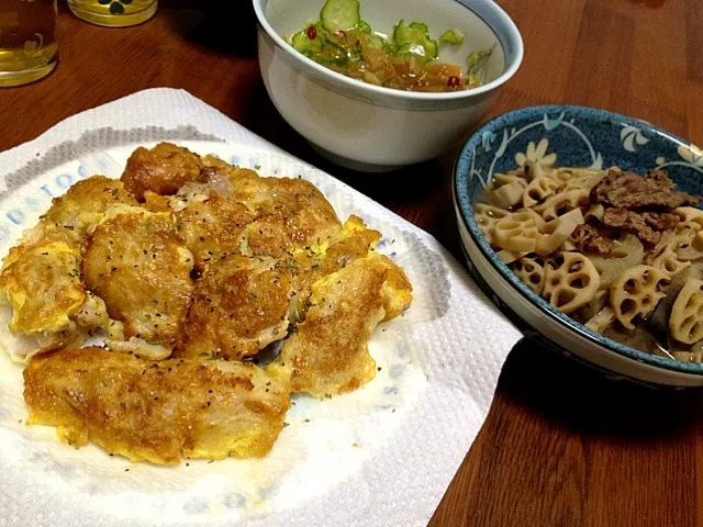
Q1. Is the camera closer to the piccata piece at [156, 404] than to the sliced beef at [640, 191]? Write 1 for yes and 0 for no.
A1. 1

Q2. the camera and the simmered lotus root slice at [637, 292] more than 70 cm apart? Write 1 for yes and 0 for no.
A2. 0

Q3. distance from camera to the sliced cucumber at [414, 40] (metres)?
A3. About 0.539 m.

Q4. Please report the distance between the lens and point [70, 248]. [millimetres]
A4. Close to 414 mm.

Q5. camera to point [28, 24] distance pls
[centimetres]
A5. That's 50.7 cm.

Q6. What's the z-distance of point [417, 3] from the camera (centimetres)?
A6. It's roughly 54.5 cm from the lens.

